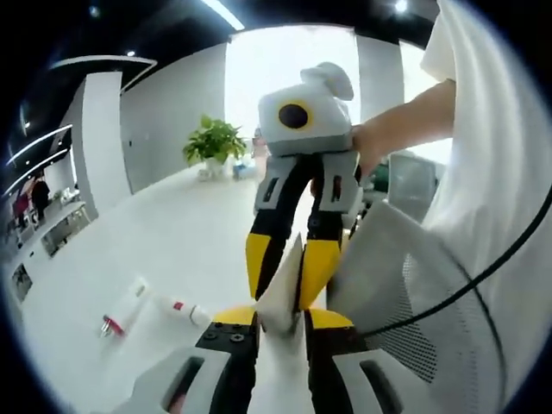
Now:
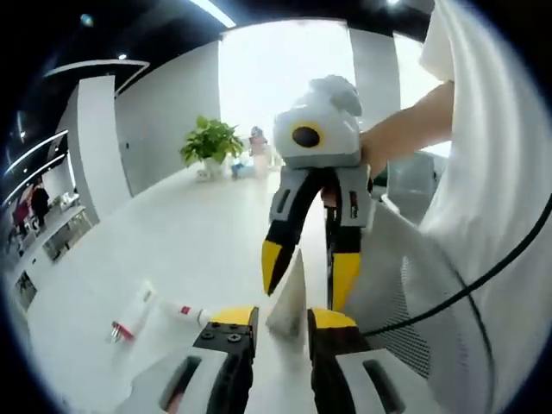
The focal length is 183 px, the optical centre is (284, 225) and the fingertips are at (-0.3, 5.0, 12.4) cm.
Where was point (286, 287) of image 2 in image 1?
[278, 284]
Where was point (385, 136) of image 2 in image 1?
[380, 127]
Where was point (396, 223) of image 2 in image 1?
[396, 219]
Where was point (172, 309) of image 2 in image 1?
[165, 304]
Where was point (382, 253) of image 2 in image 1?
[383, 251]
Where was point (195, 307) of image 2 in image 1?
[188, 303]
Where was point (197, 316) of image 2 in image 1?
[190, 312]
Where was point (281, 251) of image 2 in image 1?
[270, 243]
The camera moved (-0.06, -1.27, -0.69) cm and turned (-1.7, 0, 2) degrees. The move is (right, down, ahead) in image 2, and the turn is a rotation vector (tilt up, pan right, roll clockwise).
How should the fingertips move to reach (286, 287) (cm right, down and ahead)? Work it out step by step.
Same point in image 1: (278, 284)
Lens distortion: small
With the camera's turn undone = (278, 284) rotated by (1.7, 0, -2) degrees = (280, 278)
Disparity in y = 278 - 287 = -9 px, too small to triangulate
Depth by eye ~ 13.1 cm
Right of the camera ~ 0.1 cm
Down from the camera ~ 4.6 cm
From the fingertips = (right, down, depth) - fingertips = (0.1, 4.6, 13.1) - (-0.3, 5.0, 12.4) = (0.4, -0.4, 0.7) cm
Between the fingers? maybe
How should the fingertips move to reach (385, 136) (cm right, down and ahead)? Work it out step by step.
Same point in image 1: (380, 127)
Lens distortion: too large to triangulate
Depth by eye ~ 17.9 cm
Right of the camera ~ 12.3 cm
Down from the camera ~ -10.9 cm
From the fingertips = (right, down, depth) - fingertips = (12.3, -10.9, 17.9) - (-0.3, 5.0, 12.4) = (12.6, -15.9, 5.5) cm
Between the fingers? no
